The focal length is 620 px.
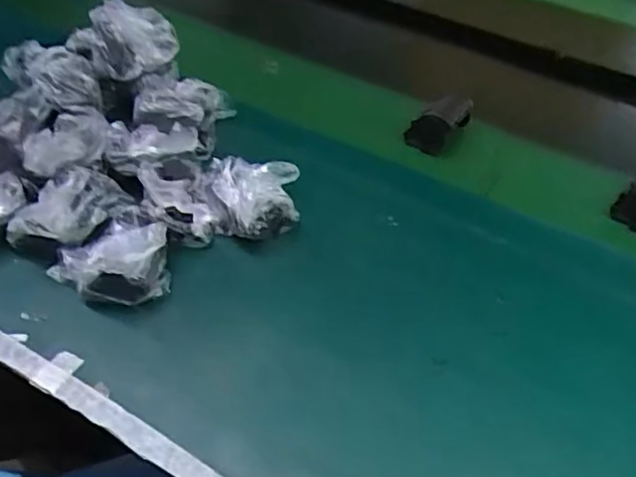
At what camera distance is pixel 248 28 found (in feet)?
3.41

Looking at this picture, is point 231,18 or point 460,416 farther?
point 231,18

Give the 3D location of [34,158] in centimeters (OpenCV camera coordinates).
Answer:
(-24.4, -6.9, 53.1)

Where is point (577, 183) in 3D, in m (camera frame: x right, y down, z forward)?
(0.258, -0.055, 0.613)

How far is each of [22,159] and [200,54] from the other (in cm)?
37.0

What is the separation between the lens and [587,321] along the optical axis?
1.593 ft

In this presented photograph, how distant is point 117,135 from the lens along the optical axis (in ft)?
1.87

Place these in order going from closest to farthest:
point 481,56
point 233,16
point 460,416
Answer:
point 460,416, point 481,56, point 233,16

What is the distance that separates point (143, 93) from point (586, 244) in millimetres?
444

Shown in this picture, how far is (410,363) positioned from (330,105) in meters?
0.39

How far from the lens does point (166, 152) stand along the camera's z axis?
556 millimetres

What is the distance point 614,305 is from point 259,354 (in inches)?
11.16

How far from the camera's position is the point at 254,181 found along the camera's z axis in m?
0.54

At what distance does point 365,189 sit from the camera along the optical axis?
0.60 m

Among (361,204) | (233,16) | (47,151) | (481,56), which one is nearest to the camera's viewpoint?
(47,151)

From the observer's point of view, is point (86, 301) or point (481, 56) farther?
point (481, 56)

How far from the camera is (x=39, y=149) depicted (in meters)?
0.53

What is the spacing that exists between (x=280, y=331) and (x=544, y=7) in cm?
75.8

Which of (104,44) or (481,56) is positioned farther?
(481,56)

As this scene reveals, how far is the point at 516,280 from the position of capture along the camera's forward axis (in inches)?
20.54

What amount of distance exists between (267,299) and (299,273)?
1.66 inches

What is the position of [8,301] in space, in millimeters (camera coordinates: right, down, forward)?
(-244, 50, 487)

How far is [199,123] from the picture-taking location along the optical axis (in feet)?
1.99
